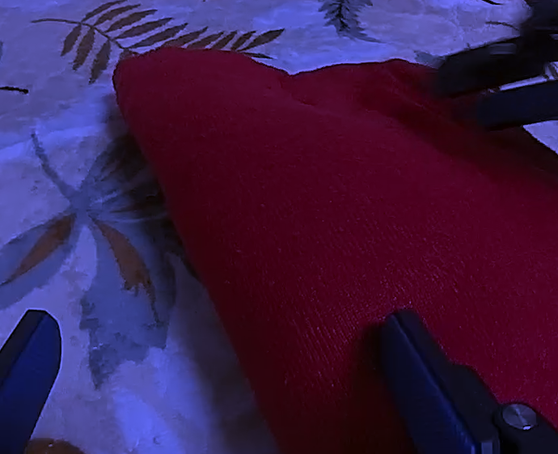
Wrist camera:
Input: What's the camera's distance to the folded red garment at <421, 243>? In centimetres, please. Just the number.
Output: 14.4
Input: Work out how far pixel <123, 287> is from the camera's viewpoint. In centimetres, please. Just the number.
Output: 20.1
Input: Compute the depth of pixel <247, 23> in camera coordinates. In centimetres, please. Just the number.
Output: 36.7
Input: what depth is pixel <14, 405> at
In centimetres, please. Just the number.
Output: 8.1
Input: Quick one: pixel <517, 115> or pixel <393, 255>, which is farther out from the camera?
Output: pixel <517, 115>
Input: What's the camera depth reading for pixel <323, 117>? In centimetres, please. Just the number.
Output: 19.0
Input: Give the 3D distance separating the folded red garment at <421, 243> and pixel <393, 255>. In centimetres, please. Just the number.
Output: 1.0
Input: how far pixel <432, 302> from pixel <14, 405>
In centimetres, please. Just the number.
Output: 10.5
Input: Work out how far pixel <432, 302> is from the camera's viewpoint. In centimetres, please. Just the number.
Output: 13.1
